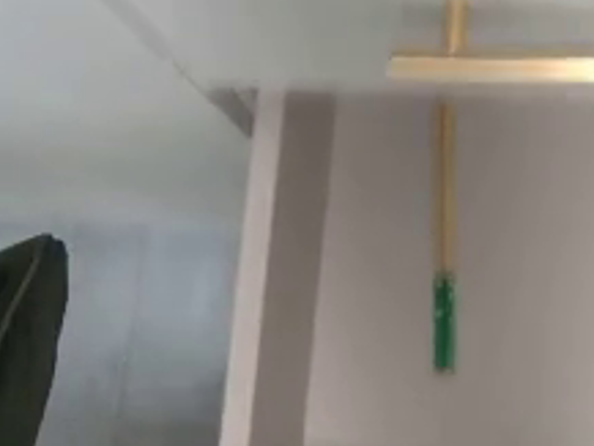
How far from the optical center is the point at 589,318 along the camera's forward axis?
0.627m

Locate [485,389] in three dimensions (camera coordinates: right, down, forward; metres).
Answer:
(0.138, 0.122, 0.640)

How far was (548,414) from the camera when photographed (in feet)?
2.053

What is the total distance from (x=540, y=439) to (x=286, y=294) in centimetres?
21.5

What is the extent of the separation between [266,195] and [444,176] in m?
0.171

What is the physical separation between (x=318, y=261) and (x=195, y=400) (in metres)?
0.447

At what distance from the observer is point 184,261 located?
1.085 meters

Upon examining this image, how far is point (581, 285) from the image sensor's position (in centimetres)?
63.1

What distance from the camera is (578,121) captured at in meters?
0.637

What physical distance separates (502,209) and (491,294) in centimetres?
6.2

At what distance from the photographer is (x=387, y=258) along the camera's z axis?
26.21 inches

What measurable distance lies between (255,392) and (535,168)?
0.263 metres

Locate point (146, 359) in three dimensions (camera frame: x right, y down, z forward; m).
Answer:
(-0.178, 0.165, 1.074)

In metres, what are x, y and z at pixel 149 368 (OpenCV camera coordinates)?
(-0.174, 0.175, 1.071)

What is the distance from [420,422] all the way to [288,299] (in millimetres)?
148

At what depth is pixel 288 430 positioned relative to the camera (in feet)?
1.986

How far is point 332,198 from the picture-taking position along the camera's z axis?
0.669m

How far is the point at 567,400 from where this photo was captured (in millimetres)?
624
